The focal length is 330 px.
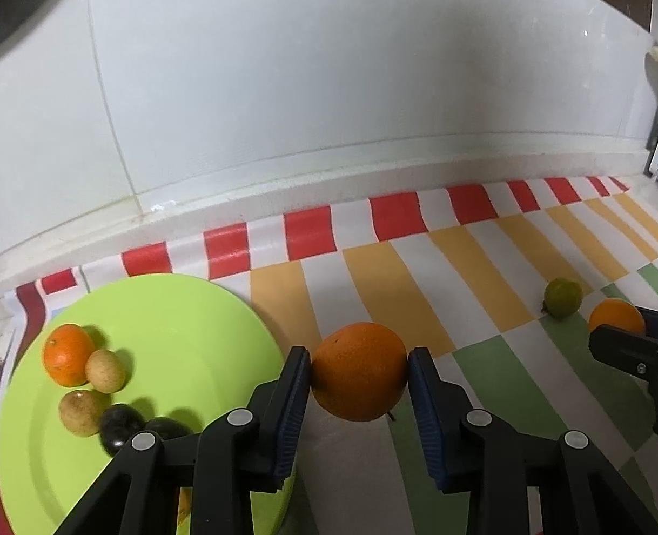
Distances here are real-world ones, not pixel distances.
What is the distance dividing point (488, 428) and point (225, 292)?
0.540ft

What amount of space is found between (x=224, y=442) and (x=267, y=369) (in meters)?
0.089

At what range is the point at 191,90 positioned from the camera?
189mm

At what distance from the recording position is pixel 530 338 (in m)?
0.175

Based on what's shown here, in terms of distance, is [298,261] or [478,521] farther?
[298,261]

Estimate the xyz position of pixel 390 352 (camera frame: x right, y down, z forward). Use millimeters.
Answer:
(22, 30, 115)

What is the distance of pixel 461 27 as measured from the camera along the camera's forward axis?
19.8 cm

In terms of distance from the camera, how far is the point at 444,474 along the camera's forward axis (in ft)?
0.205

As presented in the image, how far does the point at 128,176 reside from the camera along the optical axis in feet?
0.697

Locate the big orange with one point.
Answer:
[359, 372]

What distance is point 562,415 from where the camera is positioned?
0.134 meters

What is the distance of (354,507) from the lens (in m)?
0.119

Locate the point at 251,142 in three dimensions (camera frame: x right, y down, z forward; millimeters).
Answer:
(-58, -91, 227)

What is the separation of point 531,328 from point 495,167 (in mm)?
171

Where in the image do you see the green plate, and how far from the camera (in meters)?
(189, 315), 0.191 meters

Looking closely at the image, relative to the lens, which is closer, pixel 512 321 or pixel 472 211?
pixel 512 321

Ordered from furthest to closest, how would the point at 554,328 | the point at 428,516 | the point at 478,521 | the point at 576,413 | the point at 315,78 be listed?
the point at 315,78
the point at 554,328
the point at 576,413
the point at 428,516
the point at 478,521

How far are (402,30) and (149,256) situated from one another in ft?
0.838

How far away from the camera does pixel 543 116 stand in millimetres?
271
